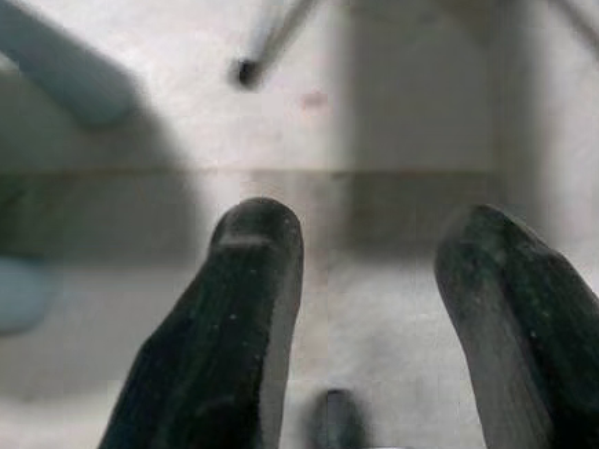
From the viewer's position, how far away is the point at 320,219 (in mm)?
674

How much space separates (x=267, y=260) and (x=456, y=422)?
0.619 metres

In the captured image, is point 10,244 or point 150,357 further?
point 10,244

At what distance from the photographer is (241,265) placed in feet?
0.243

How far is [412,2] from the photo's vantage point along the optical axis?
0.759 m

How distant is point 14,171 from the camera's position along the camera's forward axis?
0.811 metres

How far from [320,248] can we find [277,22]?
1.008 feet

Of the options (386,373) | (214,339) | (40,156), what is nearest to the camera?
(214,339)

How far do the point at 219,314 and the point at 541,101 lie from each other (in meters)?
0.728

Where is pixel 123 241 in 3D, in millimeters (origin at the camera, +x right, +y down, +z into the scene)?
(-229, 22, 750)

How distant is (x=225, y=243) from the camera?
0.081 metres

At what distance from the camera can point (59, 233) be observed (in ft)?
2.575

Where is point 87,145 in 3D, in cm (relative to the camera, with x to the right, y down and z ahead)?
(-28.7, -10.8, 77.3)

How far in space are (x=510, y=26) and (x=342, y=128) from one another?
282mm

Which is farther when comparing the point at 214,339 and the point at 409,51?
the point at 409,51

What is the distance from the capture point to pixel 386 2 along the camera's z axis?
757 mm

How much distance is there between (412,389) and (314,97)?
37.0cm

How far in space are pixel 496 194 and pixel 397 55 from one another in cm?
23.1

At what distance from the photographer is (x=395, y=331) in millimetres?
650

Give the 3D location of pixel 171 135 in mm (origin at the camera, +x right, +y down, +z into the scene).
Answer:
(-163, -114, 723)

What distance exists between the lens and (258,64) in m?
0.712

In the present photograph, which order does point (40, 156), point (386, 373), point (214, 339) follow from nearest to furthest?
point (214, 339) → point (386, 373) → point (40, 156)

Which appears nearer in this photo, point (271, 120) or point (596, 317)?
point (596, 317)
